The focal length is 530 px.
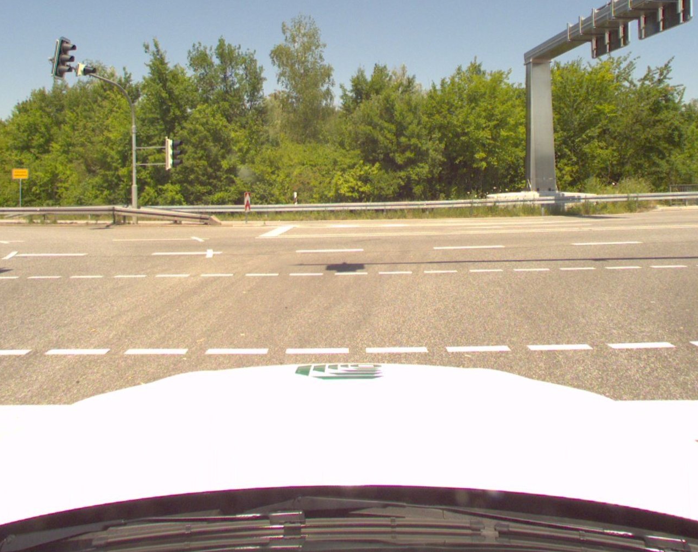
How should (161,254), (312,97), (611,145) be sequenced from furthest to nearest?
(312,97)
(611,145)
(161,254)

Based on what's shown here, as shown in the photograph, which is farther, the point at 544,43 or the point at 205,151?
the point at 205,151

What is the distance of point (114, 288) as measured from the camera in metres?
7.49

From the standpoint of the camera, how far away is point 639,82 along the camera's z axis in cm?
3101

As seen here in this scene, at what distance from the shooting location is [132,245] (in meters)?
13.3

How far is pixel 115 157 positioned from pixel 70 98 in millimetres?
13977

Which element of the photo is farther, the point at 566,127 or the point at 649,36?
the point at 566,127

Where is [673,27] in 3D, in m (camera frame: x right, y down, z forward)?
(11.03, -8.26, 17.01)

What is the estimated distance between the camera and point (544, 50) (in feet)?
78.4

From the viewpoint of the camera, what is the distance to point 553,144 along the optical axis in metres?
26.1

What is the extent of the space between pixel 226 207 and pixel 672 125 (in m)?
26.4

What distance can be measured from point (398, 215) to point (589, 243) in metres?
13.7

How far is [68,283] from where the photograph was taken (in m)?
7.92

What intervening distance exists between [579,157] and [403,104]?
36.4 feet

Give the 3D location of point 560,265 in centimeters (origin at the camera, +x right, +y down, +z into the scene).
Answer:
(335, -20, 868)

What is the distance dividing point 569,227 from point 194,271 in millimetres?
11896

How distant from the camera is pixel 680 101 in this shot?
32019 mm

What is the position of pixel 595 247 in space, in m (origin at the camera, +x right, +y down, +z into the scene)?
(4.91, -0.61, 10.83)

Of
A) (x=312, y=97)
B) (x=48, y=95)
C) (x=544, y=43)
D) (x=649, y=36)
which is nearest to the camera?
(x=649, y=36)

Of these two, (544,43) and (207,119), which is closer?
(544,43)

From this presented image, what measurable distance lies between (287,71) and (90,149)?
48.1 ft

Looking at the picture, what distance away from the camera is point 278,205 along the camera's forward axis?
25987 millimetres

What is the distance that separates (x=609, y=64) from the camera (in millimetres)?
30267
